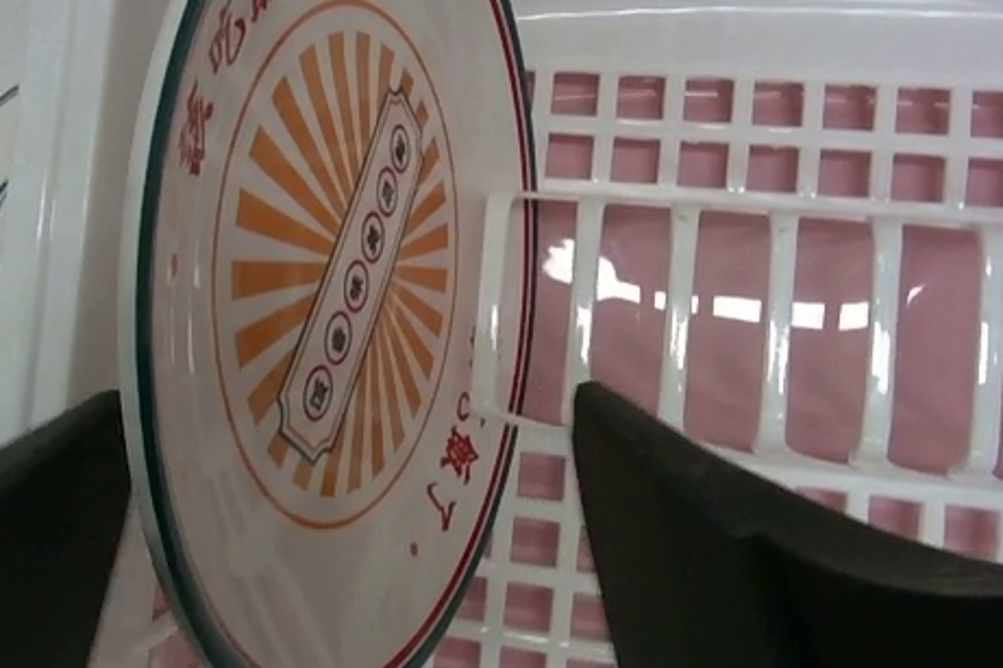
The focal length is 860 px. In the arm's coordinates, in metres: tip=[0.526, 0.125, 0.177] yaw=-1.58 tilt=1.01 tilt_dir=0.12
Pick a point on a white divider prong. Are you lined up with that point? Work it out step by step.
White divider prong: at (492, 310)
Going straight down, the gripper lands at: (410, 402)
Error right in the image ≈ 0.016 m
Error up in the image ≈ 0.026 m
Image right, in the arm's axes = (cos(yaw), sin(yaw)) = (cos(-1.58), sin(-1.58)) = (-0.009, -1.000)
Image up, in the arm's axes = (-sin(yaw), cos(yaw)) = (1.000, -0.009)
Move = error right × image right + error up × image up = 0.016 × (-0.009, -1.000) + 0.026 × (1.000, -0.009) = (0.026, -0.016) m
New position = tip + move = (0.526, 0.125) + (0.026, -0.016) = (0.552, 0.109) m
Distance to move = √(0.026² + (-0.016)²) = 0.031 m
Lined up (within 0.02 m)? 0.031 ≥ 0.02, so no
